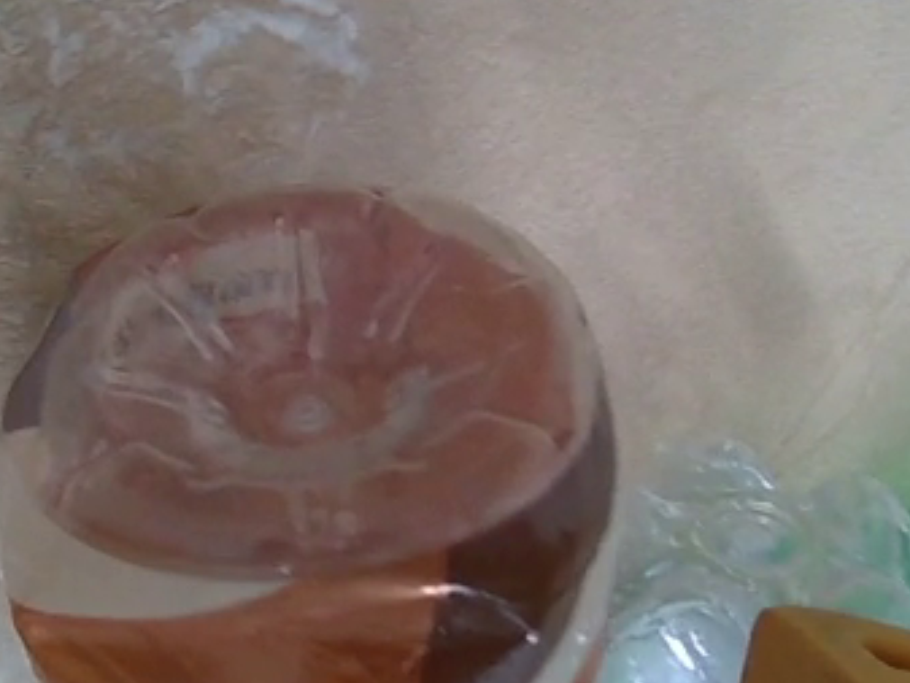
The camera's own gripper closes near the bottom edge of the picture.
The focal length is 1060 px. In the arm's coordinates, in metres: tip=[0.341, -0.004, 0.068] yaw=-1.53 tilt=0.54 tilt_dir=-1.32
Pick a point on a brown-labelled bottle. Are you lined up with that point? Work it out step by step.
Brown-labelled bottle: at (314, 527)
Where the gripper would land: (324, 660)
Error right in the image ≈ -0.004 m
Error up in the image ≈ 0.018 m
Image right, in the arm's axes = (cos(yaw), sin(yaw)) = (cos(-1.53), sin(-1.53)) = (0.041, -0.999)
Image up, in the arm's axes = (-sin(yaw), cos(yaw)) = (0.999, 0.041)
Move = error right · image right + error up · image up = -0.004 · (0.041, -0.999) + 0.018 · (0.999, 0.041) = (0.018, 0.005) m
Goal = tip + move = (0.341, -0.004) + (0.018, 0.005) = (0.359, 0.001) m
Length of the move = √(0.018² + 0.005²) = 0.019 m
Lined up (within 0.02 m)? 0.019 < 0.02, so yes
